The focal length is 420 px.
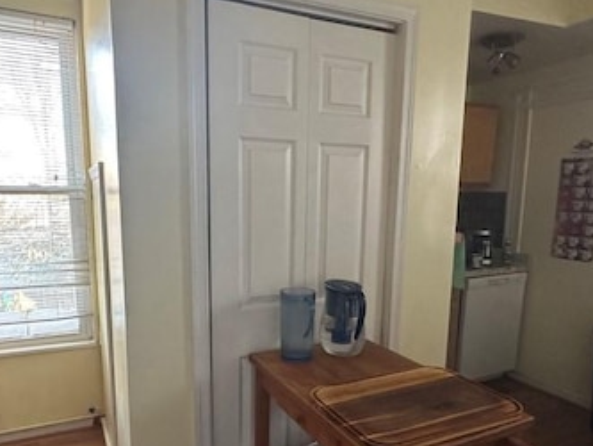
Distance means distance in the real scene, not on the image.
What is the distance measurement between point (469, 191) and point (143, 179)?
2.95 meters

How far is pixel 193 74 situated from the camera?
56.3 inches

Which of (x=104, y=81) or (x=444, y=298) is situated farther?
(x=444, y=298)

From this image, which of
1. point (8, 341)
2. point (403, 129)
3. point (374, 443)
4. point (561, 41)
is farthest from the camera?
point (561, 41)

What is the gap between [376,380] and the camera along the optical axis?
1.32 meters

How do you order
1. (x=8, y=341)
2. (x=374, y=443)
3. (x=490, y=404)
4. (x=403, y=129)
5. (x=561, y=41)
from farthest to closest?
(x=561, y=41), (x=8, y=341), (x=403, y=129), (x=490, y=404), (x=374, y=443)

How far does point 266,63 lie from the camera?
1594 mm

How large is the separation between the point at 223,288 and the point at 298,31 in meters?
0.98

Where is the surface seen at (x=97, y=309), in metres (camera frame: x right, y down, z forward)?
(-1.26, 0.56, 2.56)

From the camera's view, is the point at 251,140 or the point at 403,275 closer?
the point at 251,140

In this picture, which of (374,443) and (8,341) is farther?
(8,341)

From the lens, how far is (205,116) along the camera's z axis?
1.46 meters

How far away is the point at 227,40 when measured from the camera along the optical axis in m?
1.53

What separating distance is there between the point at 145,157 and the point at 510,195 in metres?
3.09

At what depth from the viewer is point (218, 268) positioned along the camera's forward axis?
153cm

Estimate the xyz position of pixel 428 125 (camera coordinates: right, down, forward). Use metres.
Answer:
(0.54, -0.39, 1.88)

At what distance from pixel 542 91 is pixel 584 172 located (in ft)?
2.26

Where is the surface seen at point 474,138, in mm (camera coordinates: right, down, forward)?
(1365, -620, 3489)

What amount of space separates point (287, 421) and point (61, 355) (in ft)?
5.31

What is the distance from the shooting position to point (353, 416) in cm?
110

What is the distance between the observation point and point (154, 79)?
1.38 m

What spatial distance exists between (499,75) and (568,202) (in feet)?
3.70

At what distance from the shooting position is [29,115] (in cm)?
239
